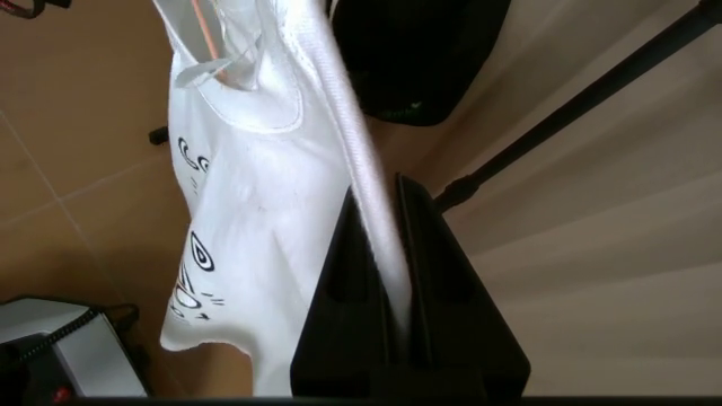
Let me know the depth of the point at [79, 279]. 0.976 m
How far is the point at [676, 194] away from the point at [79, 279]? 1.361 m
What is the distance between the camera and the point at [676, 194]? 0.616 m
Distance from camera: which is greater, the point at [20, 268] or the point at [650, 178]? the point at [20, 268]
Which has more distance from the camera: the point at [624, 107] or the point at [610, 167]? the point at [610, 167]
What's the as-the-crow-flies distance from the point at [41, 326] to the point at [20, 268]? 0.159 m
